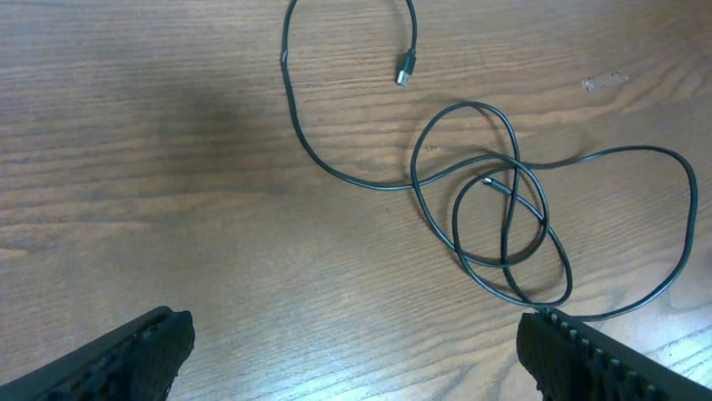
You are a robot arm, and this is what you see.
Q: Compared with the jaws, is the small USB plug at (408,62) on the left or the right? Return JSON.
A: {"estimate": "right"}
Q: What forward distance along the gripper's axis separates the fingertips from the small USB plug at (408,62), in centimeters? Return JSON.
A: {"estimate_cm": 30.4}
